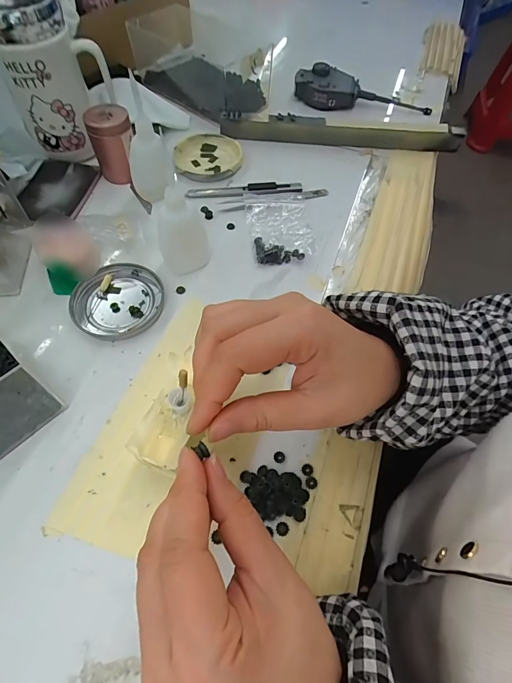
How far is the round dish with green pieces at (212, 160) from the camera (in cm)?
42.8
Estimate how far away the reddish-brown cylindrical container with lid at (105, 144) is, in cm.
38.5
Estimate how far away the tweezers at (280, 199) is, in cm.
39.5
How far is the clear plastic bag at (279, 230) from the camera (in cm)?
37.2
